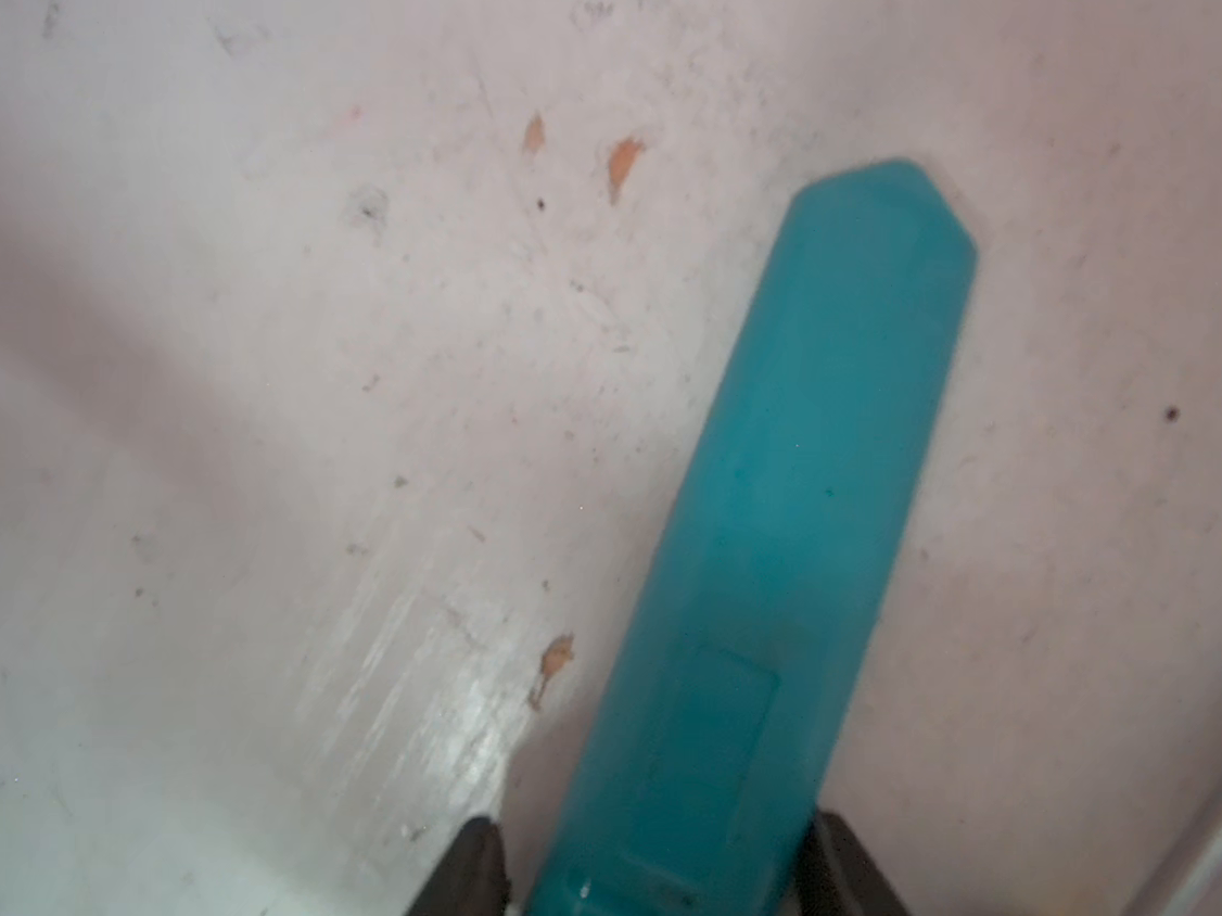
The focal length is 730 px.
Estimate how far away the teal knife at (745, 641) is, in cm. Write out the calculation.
Actual size ≈ 2.7 cm
Edges: (636, 608), (857, 676)
Size in pixels = sqrt((857 - 636)^2 + (676 - 608)^2) = 231 px
Distance from the camera = focal length * actual size / size in pixels = 730 * 2.7 / 231 = 8.5 cm
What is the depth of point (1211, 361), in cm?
9.0
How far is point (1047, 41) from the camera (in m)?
0.09
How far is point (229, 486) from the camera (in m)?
0.10
